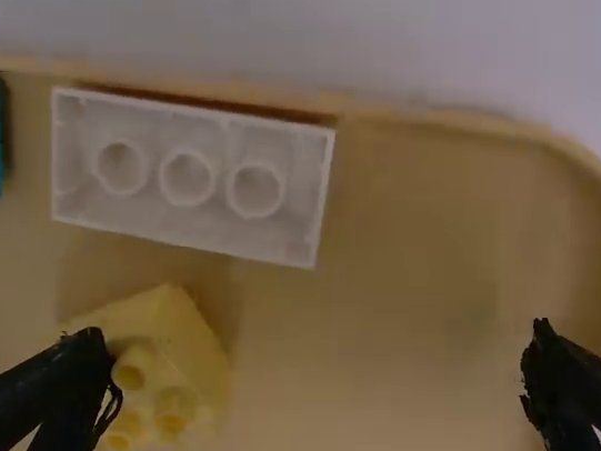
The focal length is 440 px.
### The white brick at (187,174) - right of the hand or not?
No.

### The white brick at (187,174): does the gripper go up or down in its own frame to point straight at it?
up

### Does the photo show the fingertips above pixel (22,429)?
Yes.

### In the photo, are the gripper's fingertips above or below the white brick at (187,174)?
Below.

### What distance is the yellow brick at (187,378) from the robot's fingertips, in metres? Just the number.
0.031

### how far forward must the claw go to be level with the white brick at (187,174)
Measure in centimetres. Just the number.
2.0

